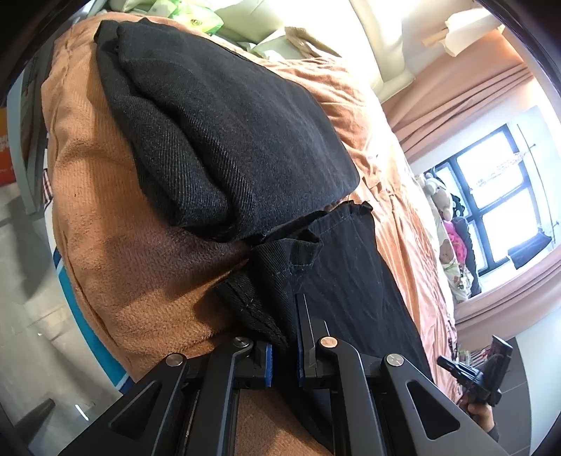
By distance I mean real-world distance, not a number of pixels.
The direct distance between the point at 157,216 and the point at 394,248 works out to 43 cm.
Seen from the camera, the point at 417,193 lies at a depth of 101 cm.
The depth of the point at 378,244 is 33 cm.
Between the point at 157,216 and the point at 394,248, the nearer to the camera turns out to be the point at 157,216.
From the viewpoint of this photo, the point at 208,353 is 7 cm away.
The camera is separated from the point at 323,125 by 24 cm.
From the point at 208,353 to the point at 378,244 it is 33 cm.
